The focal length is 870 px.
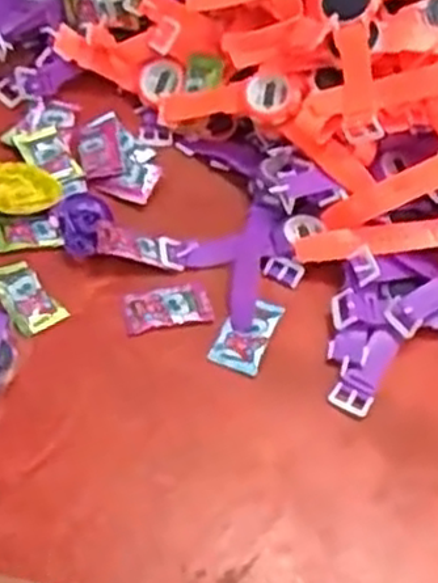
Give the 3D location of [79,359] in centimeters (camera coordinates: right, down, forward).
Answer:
(-8.2, 4.1, 51.5)

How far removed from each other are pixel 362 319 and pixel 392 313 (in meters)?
0.019

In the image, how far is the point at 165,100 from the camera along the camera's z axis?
0.627m

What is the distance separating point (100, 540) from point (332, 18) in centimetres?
34.4

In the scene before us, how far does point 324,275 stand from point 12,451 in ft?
0.723

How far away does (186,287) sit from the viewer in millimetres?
550

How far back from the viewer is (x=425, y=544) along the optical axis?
458 millimetres

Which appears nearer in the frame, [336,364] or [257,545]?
[257,545]

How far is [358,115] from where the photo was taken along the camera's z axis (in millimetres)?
537

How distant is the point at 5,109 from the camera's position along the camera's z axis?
638 mm

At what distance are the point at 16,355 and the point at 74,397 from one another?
0.041 m

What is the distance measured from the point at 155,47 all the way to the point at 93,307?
216 mm

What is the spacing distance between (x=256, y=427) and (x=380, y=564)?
10.1 cm

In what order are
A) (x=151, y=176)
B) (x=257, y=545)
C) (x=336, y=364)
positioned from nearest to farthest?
(x=257, y=545) < (x=336, y=364) < (x=151, y=176)

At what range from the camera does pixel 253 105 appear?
58.4 centimetres

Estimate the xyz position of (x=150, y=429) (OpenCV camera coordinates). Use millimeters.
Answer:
(-39, 78, 491)

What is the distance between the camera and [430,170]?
52.7 cm

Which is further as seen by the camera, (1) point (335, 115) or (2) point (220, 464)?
(1) point (335, 115)

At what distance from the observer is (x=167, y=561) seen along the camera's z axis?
1.446ft

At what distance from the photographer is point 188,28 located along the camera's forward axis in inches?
24.69

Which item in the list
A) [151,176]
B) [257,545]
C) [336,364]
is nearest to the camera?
[257,545]

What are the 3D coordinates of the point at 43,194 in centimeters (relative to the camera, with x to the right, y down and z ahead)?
(-11.3, -6.2, 57.0)
